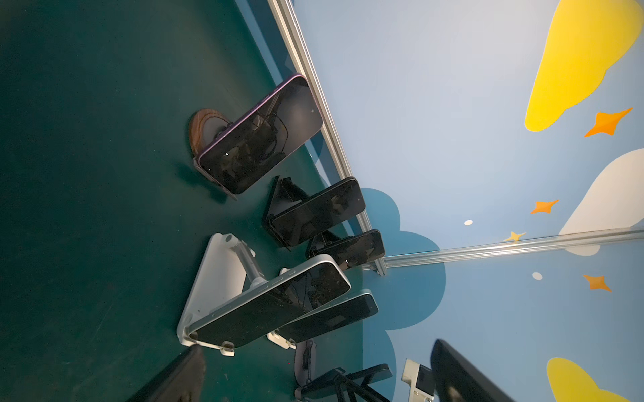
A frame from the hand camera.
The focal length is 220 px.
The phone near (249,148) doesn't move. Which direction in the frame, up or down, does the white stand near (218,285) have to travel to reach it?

Up

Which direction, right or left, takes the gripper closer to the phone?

Left

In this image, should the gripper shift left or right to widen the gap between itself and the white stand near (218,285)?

Right

